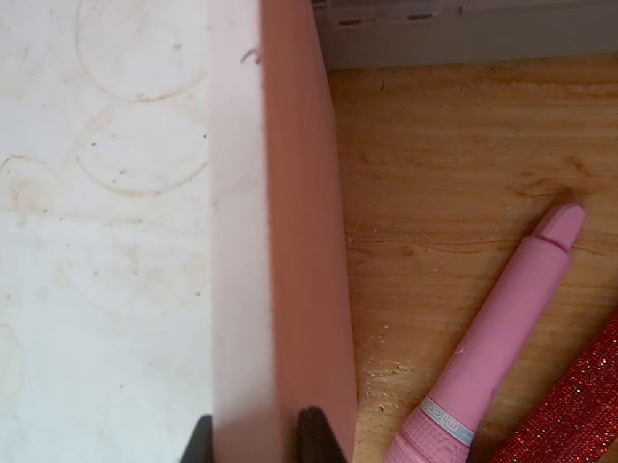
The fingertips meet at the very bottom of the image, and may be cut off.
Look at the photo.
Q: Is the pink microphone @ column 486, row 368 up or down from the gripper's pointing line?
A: down
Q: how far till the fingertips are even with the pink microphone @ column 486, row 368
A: 14.4 centimeters
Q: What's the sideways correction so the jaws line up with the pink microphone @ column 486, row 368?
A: right by 15.1 centimeters
